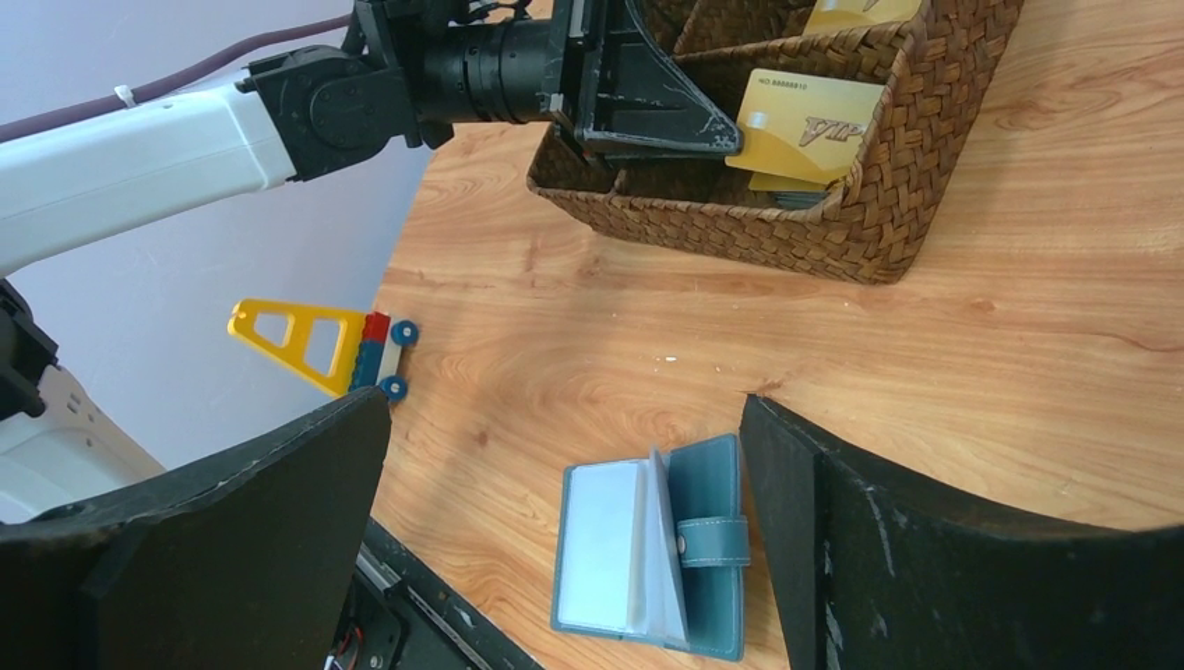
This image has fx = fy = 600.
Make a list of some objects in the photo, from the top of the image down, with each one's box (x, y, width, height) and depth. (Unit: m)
- brown woven basket: [528, 0, 494, 283], 0.263 m
- blue notebook: [552, 434, 198, 226], 0.326 m

